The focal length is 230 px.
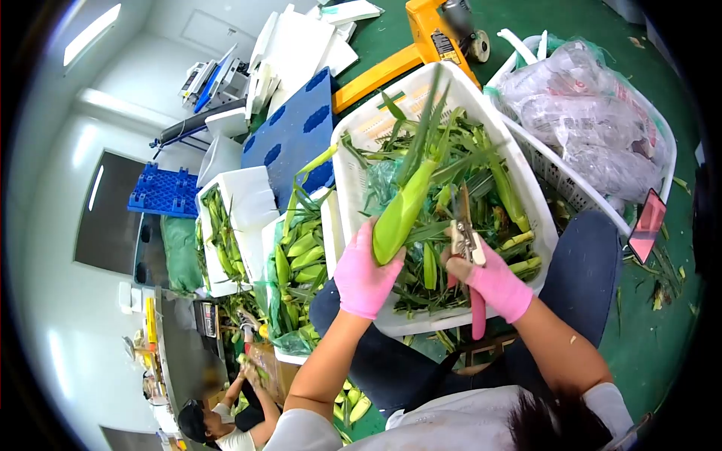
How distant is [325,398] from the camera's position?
1.025 feet

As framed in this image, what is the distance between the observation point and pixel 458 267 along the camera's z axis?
24.5 centimetres

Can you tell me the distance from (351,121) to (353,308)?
605mm

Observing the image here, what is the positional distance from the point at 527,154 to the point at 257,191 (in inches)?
47.98

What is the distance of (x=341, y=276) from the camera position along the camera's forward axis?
0.350m

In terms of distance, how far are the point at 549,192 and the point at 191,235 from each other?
247.9cm

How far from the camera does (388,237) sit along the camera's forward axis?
33.1 cm

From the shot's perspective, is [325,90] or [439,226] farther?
[325,90]

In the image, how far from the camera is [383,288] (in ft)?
1.075

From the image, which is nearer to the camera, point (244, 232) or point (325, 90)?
point (244, 232)

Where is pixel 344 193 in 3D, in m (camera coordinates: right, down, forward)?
(-0.037, -0.083, 0.668)

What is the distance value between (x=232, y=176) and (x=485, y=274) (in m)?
1.130

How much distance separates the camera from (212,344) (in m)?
1.718

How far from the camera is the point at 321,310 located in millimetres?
509

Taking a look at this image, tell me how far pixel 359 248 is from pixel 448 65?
0.581 meters

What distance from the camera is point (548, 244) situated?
0.311 m

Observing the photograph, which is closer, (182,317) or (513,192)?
(513,192)

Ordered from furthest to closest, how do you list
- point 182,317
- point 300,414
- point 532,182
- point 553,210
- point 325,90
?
point 182,317 → point 325,90 → point 553,210 → point 532,182 → point 300,414

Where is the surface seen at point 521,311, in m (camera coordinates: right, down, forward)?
(0.201, 0.110, 0.216)

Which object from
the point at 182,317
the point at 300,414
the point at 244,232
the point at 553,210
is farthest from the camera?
the point at 182,317

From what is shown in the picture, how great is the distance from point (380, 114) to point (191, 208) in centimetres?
213.5

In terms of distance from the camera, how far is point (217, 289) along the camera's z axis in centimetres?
132.8

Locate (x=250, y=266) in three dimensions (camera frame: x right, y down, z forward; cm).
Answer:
(-55.2, 23.0, 109.0)
